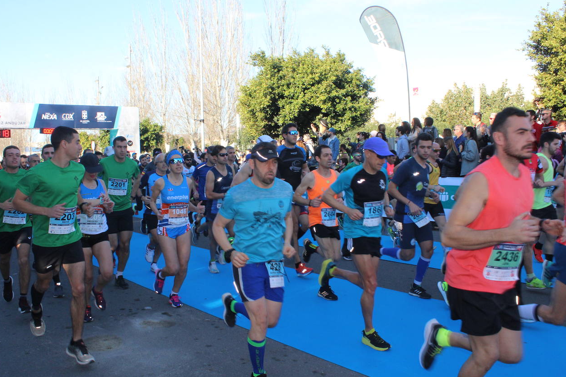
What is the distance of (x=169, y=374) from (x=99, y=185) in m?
2.72

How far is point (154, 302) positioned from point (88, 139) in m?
37.4

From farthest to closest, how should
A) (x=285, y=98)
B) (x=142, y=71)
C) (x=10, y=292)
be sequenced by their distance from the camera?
(x=142, y=71)
(x=285, y=98)
(x=10, y=292)

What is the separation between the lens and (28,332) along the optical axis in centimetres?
518

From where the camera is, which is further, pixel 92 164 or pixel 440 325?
pixel 92 164

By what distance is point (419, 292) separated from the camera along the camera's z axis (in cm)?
612

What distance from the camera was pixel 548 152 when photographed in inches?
271

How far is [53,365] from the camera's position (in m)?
4.31

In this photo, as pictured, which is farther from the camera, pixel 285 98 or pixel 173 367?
pixel 285 98

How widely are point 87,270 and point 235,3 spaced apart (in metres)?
35.6

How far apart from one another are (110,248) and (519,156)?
456cm

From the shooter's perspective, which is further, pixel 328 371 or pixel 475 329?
pixel 328 371

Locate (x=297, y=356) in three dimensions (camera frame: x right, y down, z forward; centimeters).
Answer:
(13, 156, 443)

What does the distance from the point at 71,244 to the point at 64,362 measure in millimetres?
1076

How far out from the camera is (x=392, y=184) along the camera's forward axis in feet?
19.3

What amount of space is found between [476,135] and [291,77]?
13.4 metres

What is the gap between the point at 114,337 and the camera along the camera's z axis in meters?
4.99

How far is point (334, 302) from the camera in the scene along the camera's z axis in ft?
19.8

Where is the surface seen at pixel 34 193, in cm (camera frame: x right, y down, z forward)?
(-234, 4, 447)

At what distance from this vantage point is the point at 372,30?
14.5m

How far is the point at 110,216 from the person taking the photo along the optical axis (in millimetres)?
6702

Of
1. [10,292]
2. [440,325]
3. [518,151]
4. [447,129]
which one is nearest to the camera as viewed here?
[518,151]

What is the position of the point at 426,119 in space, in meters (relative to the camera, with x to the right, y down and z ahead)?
(3.76, -1.81, 12.40)
